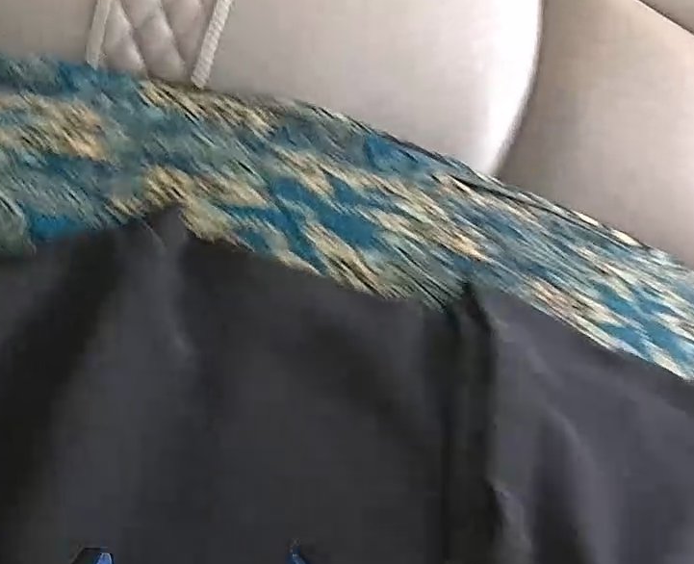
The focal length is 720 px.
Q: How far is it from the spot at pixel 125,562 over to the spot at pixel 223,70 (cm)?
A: Roughly 44 cm in a straight line.
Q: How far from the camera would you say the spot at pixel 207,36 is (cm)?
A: Looks like 52 cm.
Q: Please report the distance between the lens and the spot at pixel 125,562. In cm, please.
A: About 16 cm.
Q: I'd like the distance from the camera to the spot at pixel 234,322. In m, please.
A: Roughly 0.24 m from the viewpoint.
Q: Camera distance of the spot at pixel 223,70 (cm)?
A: The camera is 53 cm from the spot at pixel 223,70.
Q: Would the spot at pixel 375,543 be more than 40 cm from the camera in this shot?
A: No
